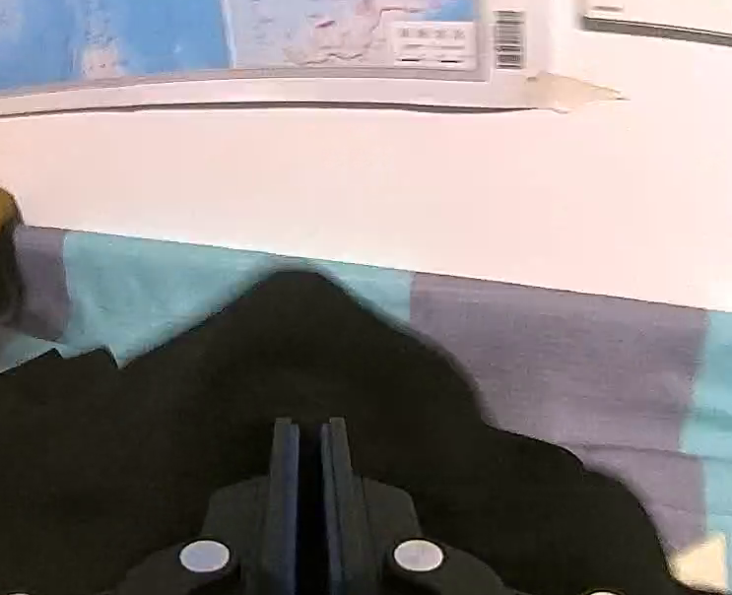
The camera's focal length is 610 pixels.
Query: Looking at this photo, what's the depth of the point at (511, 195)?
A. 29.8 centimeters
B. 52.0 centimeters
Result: A
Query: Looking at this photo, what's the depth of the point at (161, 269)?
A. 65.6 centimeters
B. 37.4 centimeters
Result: B
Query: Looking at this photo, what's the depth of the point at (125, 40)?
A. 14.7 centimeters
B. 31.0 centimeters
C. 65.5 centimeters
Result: B
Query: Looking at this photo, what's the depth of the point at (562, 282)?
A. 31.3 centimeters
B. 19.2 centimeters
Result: A
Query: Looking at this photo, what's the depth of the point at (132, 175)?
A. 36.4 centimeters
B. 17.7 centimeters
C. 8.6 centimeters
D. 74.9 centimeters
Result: A
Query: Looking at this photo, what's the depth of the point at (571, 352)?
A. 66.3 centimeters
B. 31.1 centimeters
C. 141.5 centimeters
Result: B
